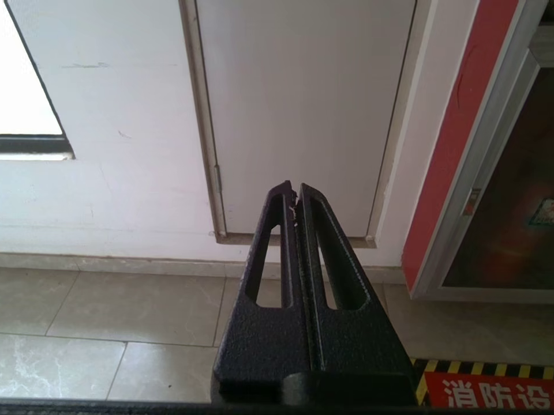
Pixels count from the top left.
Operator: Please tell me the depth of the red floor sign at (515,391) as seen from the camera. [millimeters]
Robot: Depth: 1123 mm.
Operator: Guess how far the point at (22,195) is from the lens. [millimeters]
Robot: Its depth is about 1255 mm.
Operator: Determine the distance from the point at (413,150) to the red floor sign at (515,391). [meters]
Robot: Straight line: 0.780 m.
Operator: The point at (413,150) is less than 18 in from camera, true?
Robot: No.
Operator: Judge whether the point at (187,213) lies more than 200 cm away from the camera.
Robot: No.
